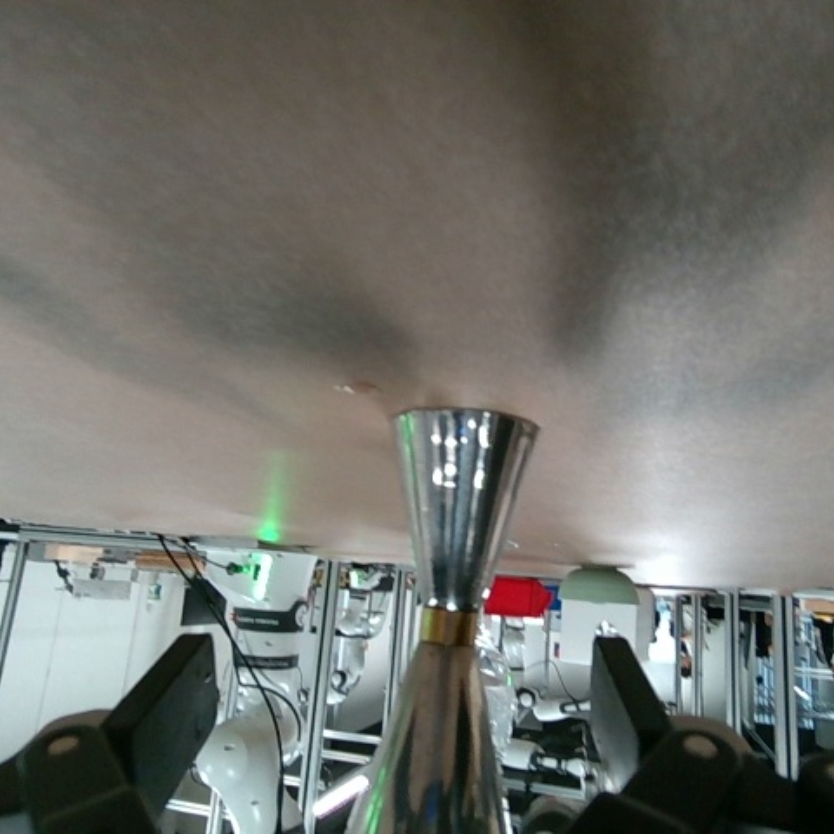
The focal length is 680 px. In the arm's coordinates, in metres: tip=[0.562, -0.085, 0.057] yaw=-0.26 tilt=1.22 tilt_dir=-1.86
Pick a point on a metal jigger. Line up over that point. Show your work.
Metal jigger: at (433, 777)
Where the gripper would land: (402, 678)
Offset right in the picture ≈ 0.009 m
Offset up in the picture ≈ 0.013 m, after correcting for the viewing angle (in raw pixels, the point is below the landing spot)
Picture right, in the arm's axes = (cos(yaw), sin(yaw)) = (cos(-0.26), sin(-0.26)) = (0.966, -0.257)
Picture up, in the arm's axes = (-sin(yaw), cos(yaw)) = (0.257, 0.966)
Move = offset right × picture right + offset up × picture up = 0.009 × (0.966, -0.257) + 0.013 × (0.257, 0.966) = (0.012, 0.010) m
Goal = tip + move = (0.562, -0.085) + (0.012, 0.010) = (0.574, -0.075) m
Length of the move = √(0.012² + 0.010²) = 0.016 m
Lined up already (within 0.02 m)? 0.016 < 0.02, so yes
